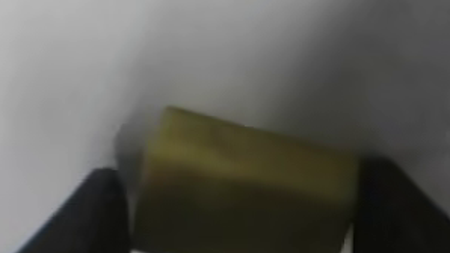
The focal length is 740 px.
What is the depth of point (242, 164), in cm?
11.2
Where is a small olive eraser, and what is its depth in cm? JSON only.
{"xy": [243, 202], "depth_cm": 11.3}
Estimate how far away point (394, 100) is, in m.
0.112
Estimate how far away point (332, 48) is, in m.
0.109
